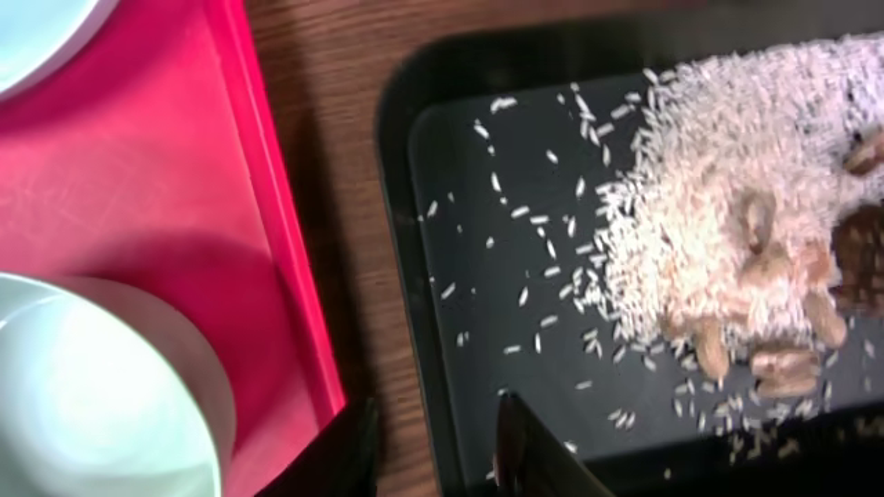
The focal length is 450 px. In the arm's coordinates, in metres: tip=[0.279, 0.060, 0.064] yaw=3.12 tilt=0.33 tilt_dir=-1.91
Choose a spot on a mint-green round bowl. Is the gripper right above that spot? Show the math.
Mint-green round bowl: pixel (98, 401)
Spot straight below the gripper: (416, 316)
Offset right in the image ~ -0.115 m
Offset up in the image ~ -0.029 m
Image right, in the arm's axes = (cos(yaw), sin(yaw)) = (cos(3.12), sin(3.12)) = (-1.000, 0.022)
Image up, in the arm's axes = (-sin(yaw), cos(yaw)) = (-0.022, -1.000)
Move = offset right * image right + offset up * image up = -0.115 * (-1.000, 0.022) + (-0.029) * (-0.022, -1.000) = (0.116, 0.026) m
Goal = tip + move = (0.279, 0.060) + (0.116, 0.026) = (0.395, 0.086) m
Length of the move = sqrt(0.116**2 + 0.026**2) = 0.119 m
Lined up (within 0.02 m)? 0.119 >= 0.02, so no
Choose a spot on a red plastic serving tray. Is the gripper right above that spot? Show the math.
Red plastic serving tray: pixel (167, 207)
Spot straight below the gripper: (416, 316)
Offset right in the image ~ -0.087 m
Offset up in the image ~ 0.041 m
Image right, in the arm's axes = (cos(yaw), sin(yaw)) = (cos(3.12), sin(3.12)) = (-1.000, 0.022)
Image up, in the arm's axes = (-sin(yaw), cos(yaw)) = (-0.022, -1.000)
Move = offset right * image right + offset up * image up = -0.087 * (-1.000, 0.022) + 0.041 * (-0.022, -1.000) = (0.086, -0.043) m
Goal = tip + move = (0.279, 0.060) + (0.086, -0.043) = (0.365, 0.017) m
Length of the move = sqrt(0.086**2 + (-0.043)**2) = 0.096 m
Lined up (within 0.02 m)? 0.096 >= 0.02, so no
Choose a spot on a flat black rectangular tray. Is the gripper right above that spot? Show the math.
Flat black rectangular tray: pixel (477, 297)
Spot straight below the gripper: (416, 316)
Offset right in the image ~ 0.024 m
Offset up in the image ~ 0.008 m
Image right, in the arm's axes = (cos(yaw), sin(yaw)) = (cos(3.12), sin(3.12)) = (-1.000, 0.022)
Image up, in the arm's axes = (-sin(yaw), cos(yaw)) = (-0.022, -1.000)
Move = offset right * image right + offset up * image up = 0.024 * (-1.000, 0.022) + 0.008 * (-0.022, -1.000) = (-0.024, -0.007) m
Goal = tip + move = (0.279, 0.060) + (-0.024, -0.007) = (0.255, 0.053) m
Length of the move = sqrt((-0.024)**2 + (-0.007)**2) = 0.025 m
Lined up (within 0.02 m)? 0.025 >= 0.02, so no
